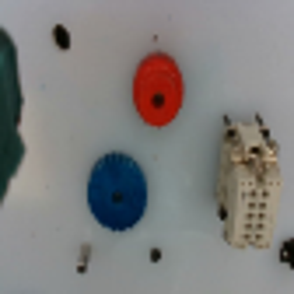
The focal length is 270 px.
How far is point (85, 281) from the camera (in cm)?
32.2
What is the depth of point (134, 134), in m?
0.255
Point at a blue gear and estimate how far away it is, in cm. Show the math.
Pixel: (117, 187)
Edge pixels: (89, 192), (145, 192)
Span in the image = 145 - 89 = 56 px
Physical span ≈ 5.6 cm
Distance = focal length × physical span / span in the image = 270 × 5.6 / 56 = 27.0 cm
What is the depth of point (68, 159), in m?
0.264
